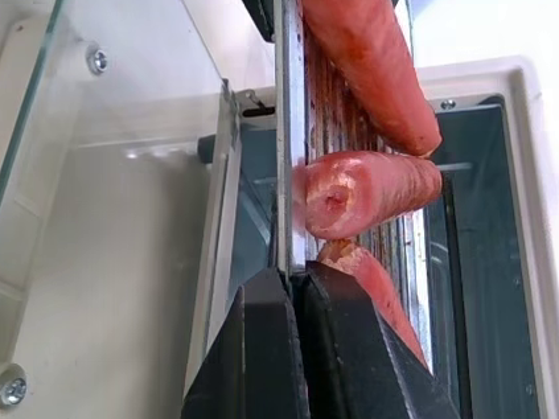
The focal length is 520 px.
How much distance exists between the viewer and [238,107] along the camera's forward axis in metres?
0.271

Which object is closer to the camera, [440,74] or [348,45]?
[348,45]

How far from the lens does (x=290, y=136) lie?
0.099 meters

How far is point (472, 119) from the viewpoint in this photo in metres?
0.268

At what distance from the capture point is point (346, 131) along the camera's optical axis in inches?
5.17

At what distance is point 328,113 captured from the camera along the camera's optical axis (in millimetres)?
121

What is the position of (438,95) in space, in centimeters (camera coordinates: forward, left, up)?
(26.3, -7.6, 5.5)

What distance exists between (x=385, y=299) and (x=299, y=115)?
0.139 ft

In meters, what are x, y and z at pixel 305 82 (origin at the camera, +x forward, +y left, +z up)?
(0.111, -0.005, 0.026)

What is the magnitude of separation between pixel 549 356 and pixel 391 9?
15.4 centimetres

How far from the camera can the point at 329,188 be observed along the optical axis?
0.098m

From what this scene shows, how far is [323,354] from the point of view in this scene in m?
0.067

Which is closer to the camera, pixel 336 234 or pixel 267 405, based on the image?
pixel 267 405

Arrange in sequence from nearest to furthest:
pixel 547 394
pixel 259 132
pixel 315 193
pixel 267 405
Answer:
pixel 267 405 < pixel 315 193 < pixel 547 394 < pixel 259 132

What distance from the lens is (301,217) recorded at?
0.097m

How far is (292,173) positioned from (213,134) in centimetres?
23.6

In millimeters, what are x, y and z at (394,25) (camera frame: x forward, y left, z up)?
(115, -24, 39)

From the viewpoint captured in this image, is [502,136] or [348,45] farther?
[502,136]

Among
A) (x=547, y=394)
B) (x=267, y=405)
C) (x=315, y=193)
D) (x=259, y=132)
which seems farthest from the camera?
(x=259, y=132)

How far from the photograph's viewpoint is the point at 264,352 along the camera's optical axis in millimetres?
66

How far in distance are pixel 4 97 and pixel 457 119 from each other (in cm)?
20.8

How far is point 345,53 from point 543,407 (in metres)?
0.164
